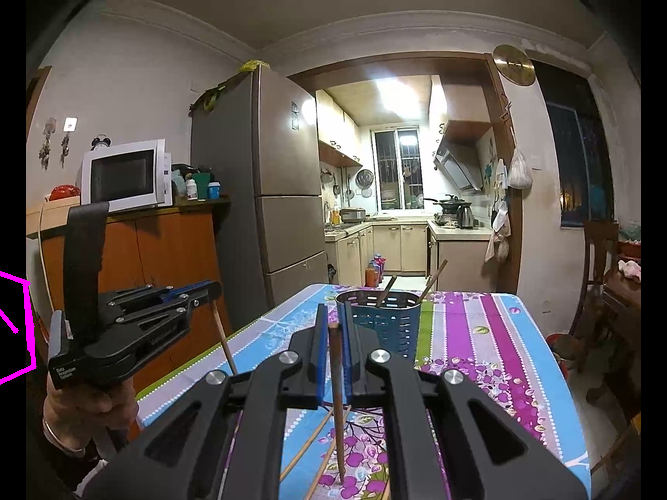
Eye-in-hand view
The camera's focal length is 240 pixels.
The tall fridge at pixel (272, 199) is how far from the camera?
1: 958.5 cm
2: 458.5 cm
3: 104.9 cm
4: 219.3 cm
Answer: 3
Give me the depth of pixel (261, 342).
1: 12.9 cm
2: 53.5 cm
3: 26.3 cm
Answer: 2
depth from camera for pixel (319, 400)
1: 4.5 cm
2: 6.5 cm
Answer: 2
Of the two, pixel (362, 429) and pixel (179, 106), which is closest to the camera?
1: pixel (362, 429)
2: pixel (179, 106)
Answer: 1
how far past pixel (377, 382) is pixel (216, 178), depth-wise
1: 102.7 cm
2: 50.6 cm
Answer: 1
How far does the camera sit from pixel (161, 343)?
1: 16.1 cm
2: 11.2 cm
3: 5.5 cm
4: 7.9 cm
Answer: 2
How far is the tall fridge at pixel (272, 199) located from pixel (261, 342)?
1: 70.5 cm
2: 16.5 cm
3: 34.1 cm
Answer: 1
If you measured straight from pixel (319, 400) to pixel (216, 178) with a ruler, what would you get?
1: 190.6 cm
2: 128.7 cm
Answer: 2
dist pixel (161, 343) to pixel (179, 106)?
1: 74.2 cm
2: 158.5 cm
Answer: 2
